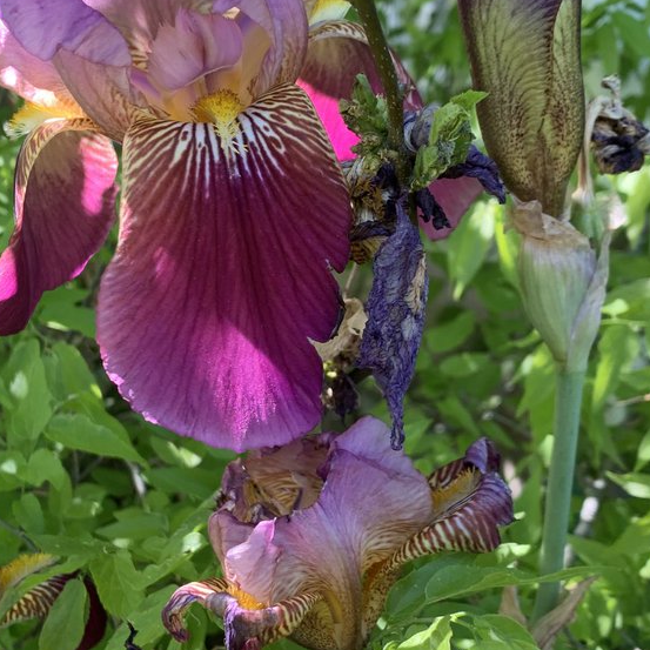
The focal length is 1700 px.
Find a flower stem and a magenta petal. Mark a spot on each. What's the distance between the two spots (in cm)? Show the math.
Flower stem: at (561, 483), depth ~ 33.9 cm
Magenta petal: at (227, 273), depth ~ 29.5 cm
Difference in the image plane ~ 7.6 cm
Depth difference = 33.9 - 29.5 = 4.4 cm
Total distance = sqrt(difference in the image plane**2 + depth difference**2) = sqrt(7.6**2 + 4.4**2) = 8.8 cm
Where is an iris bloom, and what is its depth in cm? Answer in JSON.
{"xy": [171, 82], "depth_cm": 30.7}
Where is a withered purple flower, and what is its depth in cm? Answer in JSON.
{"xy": [333, 540], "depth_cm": 30.5}
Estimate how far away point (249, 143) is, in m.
0.308
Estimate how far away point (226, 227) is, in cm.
29.9
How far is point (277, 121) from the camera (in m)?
0.310
